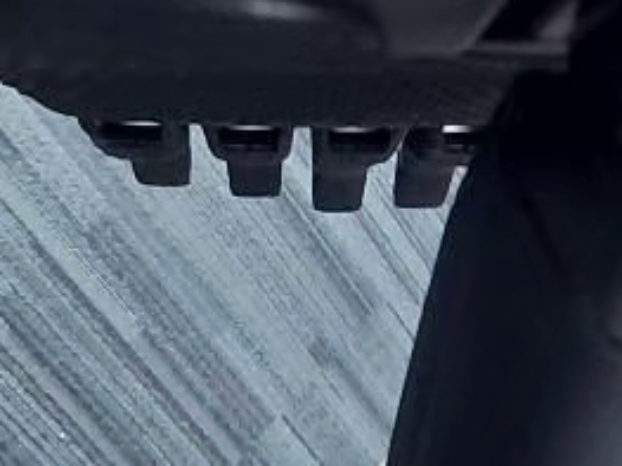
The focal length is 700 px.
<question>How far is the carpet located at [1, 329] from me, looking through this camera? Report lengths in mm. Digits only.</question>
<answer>567</answer>
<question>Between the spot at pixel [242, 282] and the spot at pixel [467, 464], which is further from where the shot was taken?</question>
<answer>spot at pixel [242, 282]</answer>
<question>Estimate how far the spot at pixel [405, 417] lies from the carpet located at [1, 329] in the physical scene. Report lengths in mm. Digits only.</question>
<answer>570</answer>
